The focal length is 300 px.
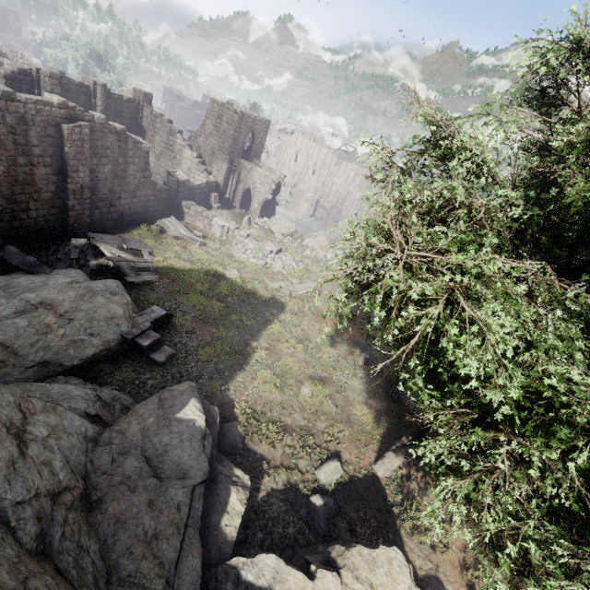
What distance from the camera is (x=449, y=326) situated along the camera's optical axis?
387 cm

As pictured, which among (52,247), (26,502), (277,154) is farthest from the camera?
(277,154)

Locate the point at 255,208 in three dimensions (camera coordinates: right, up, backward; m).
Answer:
(-4.54, 10.00, -34.22)

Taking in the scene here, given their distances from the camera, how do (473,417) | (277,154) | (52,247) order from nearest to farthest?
(473,417) → (52,247) → (277,154)

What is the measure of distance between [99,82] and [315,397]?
30047 mm

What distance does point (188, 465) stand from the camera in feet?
25.5

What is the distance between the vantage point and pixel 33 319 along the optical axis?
1052 cm

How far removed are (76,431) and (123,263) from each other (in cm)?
1107

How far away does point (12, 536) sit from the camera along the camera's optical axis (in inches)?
183

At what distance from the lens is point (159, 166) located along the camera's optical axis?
30766 mm

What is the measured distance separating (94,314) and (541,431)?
44.3 ft

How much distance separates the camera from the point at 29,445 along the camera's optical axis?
20.2ft

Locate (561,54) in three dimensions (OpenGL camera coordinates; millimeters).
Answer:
(5577, 5018, -6164)

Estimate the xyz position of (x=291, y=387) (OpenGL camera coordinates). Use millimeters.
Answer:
(-143, -4107, -13078)

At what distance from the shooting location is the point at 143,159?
20.8 meters

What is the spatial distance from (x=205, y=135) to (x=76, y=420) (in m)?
33.3

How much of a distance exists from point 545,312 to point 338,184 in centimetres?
5725

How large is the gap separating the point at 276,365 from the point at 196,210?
17332 millimetres

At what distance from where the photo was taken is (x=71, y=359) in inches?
416

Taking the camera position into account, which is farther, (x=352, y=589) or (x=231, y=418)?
(x=231, y=418)

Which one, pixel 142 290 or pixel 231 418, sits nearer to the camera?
pixel 231 418

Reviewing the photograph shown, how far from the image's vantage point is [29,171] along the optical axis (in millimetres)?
14938

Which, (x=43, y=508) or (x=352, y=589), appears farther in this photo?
(x=352, y=589)
